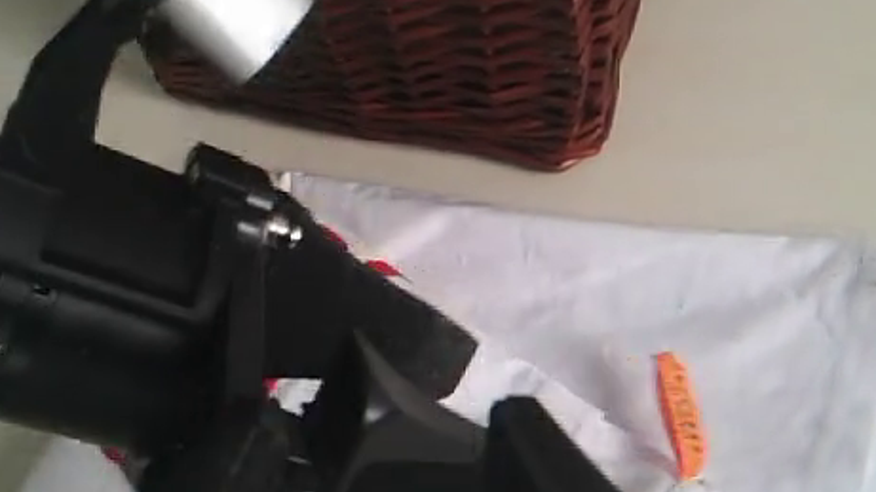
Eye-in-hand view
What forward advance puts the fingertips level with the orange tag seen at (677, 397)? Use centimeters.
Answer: 26
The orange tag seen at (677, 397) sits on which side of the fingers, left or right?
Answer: right
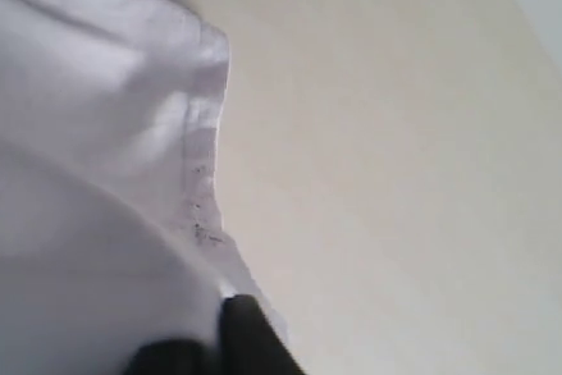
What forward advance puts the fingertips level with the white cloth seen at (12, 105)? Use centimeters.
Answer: 21
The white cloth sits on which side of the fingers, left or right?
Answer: left
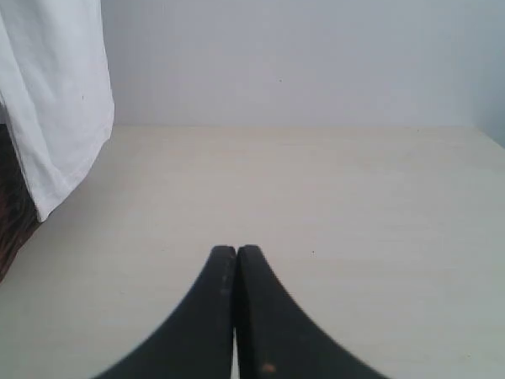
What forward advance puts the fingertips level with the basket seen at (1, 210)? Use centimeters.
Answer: 23
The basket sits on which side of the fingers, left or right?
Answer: left
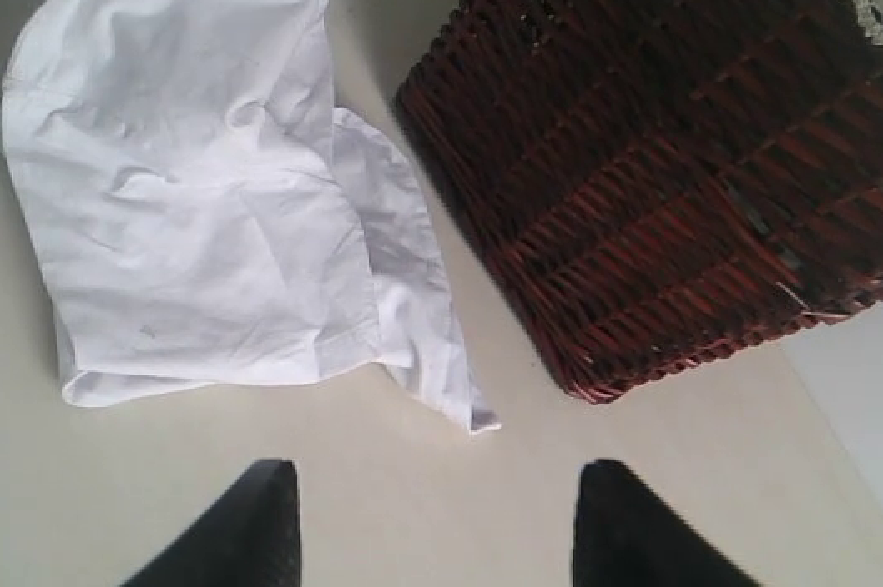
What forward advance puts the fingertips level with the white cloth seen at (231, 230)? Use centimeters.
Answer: 40
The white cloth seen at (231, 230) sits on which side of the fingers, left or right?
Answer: left
